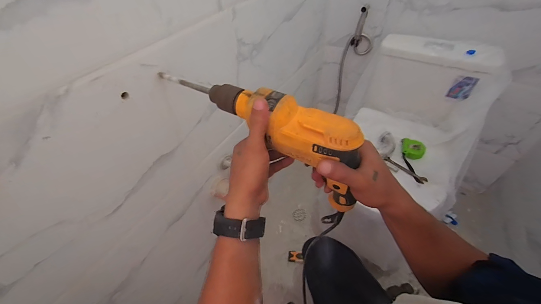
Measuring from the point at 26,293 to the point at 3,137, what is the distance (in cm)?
25.8

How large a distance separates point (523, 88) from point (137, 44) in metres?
1.122

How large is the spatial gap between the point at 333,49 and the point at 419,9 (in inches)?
12.29

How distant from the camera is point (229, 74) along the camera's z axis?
56.7 cm

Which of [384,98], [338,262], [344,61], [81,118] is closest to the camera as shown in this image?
[81,118]

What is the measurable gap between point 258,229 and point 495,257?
1.182 feet

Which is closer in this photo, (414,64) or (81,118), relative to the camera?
(81,118)

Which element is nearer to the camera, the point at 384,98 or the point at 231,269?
the point at 231,269

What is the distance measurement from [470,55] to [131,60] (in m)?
0.905

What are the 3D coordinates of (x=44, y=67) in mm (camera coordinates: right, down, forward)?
(-272, -102, 284)

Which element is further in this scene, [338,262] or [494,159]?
[494,159]

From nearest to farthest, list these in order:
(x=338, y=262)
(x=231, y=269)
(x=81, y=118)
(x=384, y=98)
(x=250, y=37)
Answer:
(x=231, y=269) < (x=81, y=118) < (x=250, y=37) < (x=338, y=262) < (x=384, y=98)

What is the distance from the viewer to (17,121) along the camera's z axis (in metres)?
0.282

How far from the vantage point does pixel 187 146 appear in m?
0.554

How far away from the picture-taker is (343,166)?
0.287 meters

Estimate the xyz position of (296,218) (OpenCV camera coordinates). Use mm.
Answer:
(115, 302, 1063)

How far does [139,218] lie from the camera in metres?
0.507

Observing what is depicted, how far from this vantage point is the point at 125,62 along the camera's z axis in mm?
362

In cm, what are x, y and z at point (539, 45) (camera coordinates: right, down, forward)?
(89.5, -35.5, 78.5)

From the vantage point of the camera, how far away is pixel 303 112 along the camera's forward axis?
11.57 inches

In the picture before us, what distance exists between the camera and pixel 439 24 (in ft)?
2.678

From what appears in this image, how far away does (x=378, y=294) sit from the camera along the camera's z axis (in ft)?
2.058

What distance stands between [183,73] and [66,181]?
0.258m
